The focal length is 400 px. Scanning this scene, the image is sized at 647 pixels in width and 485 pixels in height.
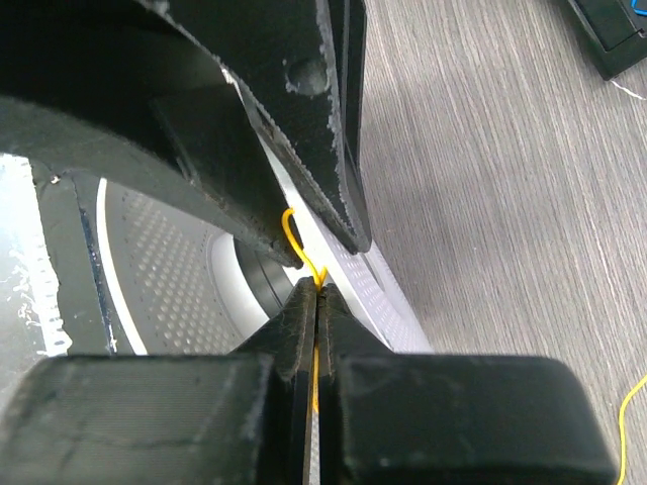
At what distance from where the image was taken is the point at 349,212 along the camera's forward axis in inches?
4.54

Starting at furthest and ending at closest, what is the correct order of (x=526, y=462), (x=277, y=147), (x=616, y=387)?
(x=616, y=387)
(x=277, y=147)
(x=526, y=462)

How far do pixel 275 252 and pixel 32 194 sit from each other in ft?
1.108

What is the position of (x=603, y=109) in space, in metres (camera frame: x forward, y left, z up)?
(0.270, -0.192, 0.091)

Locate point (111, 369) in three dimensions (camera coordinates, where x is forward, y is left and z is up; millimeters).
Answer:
(34, 18, -11)

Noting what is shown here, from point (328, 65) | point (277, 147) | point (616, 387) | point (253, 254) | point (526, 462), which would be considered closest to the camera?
point (526, 462)

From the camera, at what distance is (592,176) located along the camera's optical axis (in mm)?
272

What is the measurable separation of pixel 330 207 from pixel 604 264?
9.90 inches

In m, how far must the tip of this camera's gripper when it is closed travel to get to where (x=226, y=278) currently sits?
0.051

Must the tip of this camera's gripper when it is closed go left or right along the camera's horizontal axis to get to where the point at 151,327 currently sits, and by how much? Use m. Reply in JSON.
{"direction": "left", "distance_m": 0.054}

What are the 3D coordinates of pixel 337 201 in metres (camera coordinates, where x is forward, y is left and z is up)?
(0.109, -0.003, 0.011)

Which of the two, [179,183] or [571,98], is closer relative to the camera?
[179,183]

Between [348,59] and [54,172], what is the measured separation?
1.114ft

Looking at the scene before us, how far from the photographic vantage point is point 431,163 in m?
0.292

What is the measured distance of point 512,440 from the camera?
0.030m

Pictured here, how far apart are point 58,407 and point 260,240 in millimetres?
91

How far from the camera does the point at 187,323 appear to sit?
148mm

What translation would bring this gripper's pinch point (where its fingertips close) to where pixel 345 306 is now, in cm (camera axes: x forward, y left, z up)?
(-3.4, -0.9, -0.1)

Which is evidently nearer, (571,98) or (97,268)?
(571,98)

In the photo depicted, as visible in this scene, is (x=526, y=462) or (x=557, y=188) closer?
(x=526, y=462)

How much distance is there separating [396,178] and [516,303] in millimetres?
125

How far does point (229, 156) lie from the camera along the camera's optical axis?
0.106 m

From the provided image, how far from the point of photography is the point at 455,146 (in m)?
0.288

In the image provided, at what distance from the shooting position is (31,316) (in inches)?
13.98

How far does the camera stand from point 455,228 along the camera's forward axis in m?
0.289

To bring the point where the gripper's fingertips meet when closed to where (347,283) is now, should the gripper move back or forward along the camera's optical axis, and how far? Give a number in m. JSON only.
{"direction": "back", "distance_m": 0.035}

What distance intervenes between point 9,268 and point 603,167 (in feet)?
1.624
